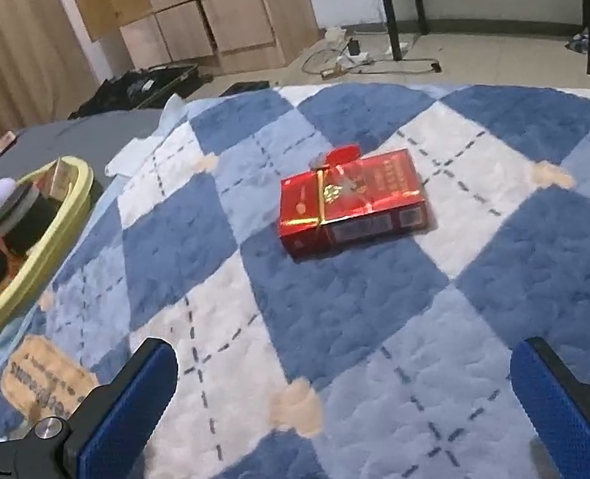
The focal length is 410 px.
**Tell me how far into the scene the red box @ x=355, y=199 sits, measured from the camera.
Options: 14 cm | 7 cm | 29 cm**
29 cm

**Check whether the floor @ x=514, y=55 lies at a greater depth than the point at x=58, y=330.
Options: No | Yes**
Yes

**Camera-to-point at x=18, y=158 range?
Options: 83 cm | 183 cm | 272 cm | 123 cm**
83 cm

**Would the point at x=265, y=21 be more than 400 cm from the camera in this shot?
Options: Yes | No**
No

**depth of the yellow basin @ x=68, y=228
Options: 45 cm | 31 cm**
45 cm

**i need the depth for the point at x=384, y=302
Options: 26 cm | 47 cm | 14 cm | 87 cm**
26 cm

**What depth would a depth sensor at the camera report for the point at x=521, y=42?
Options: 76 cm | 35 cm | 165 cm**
165 cm

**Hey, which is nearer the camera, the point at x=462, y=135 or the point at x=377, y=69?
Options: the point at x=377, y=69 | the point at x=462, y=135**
the point at x=462, y=135

